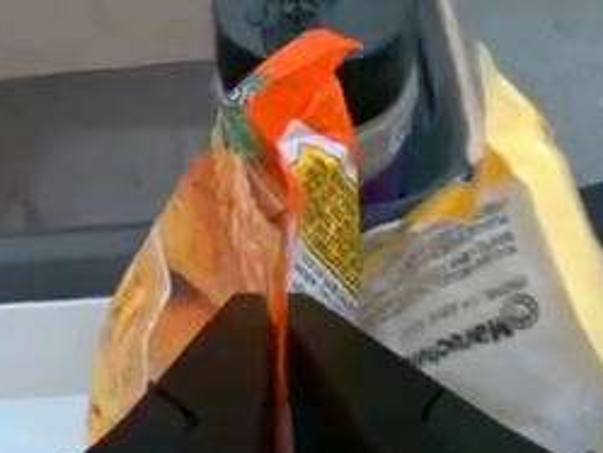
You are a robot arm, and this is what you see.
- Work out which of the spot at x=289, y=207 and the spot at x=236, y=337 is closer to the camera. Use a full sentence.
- The nearer to the camera, of the spot at x=289, y=207 and the spot at x=236, y=337, is the spot at x=236, y=337.
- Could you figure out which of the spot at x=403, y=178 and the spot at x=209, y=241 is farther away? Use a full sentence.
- Of the spot at x=403, y=178 and the spot at x=209, y=241, the one farther from the camera is the spot at x=403, y=178.
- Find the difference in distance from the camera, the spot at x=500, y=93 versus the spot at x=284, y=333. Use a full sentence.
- The camera's distance to the spot at x=500, y=93 is greater than its distance to the spot at x=284, y=333 by 0.039 m.
